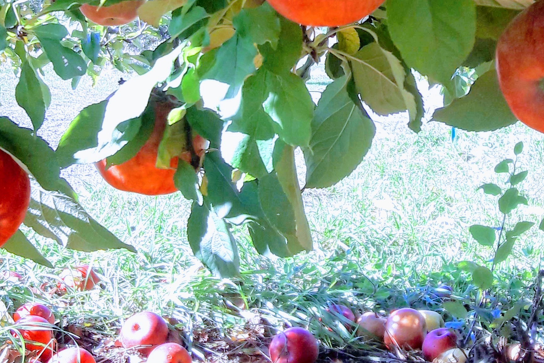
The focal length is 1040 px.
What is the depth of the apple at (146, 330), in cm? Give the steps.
Edges: (123, 347), (162, 318)
Actual size ≈ 8.5 cm
Size in the image = √((162 - 123)² + (347 - 318)²) = 49 px
Depth = focal length · actual size / size in the image = 1040 · 8.5 / 49 = 180.4 cm
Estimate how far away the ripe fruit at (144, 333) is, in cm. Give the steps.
Edges: (124, 347), (162, 318)
Actual size ≈ 8.5 cm
Size in the image = √((162 - 124)² + (347 - 318)²) = 48 px
Depth = focal length · actual size / size in the image = 1040 · 8.5 / 48 = 184.2 cm
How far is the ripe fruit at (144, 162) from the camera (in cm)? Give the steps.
Edges: (101, 174), (171, 105)
Actual size ≈ 7.3 cm
Size in the image = √((171 - 101)² + (174 - 105)²) = 98 px
Depth = focal length · actual size / size in the image = 1040 · 7.3 / 98 = 77.5 cm
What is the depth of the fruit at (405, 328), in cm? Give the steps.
Edges: (384, 328), (426, 328)
Actual size ≈ 7.5 cm
Size in the image = 426 - 384 = 42 px
Depth = focal length · actual size / size in the image = 1040 · 7.5 / 42 = 185.7 cm
